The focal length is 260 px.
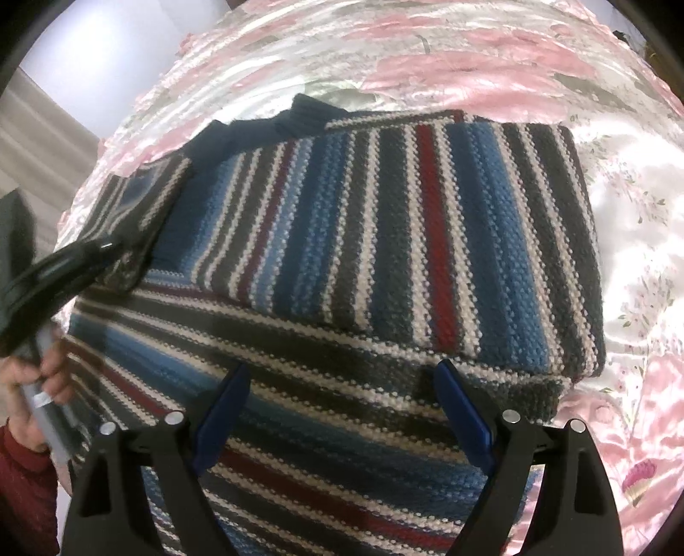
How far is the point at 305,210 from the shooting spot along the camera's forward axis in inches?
6.77

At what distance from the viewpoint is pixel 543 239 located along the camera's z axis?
11.1cm

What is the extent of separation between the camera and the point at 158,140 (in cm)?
31.3

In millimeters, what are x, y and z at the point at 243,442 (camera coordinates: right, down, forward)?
(-57, 88, 129)

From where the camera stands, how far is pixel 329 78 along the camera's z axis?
231mm

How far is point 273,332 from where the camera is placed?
5.94 inches

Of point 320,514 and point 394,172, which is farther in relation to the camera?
point 394,172

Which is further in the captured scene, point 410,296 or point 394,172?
point 394,172

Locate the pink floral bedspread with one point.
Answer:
[491,64]

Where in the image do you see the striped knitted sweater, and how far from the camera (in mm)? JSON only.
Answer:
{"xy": [384, 223], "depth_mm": 149}

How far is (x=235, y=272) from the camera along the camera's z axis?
168mm

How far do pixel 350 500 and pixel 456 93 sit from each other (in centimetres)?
31.3

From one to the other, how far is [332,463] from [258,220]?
16.7 cm

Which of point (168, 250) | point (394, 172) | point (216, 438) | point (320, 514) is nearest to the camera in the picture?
point (216, 438)

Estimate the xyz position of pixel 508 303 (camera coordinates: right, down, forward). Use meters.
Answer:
(0.082, 0.006, 0.111)

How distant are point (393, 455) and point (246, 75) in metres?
0.51

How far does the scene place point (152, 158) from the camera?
0.29 metres

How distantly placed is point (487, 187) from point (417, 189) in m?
0.04

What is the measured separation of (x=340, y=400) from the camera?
4.93 inches
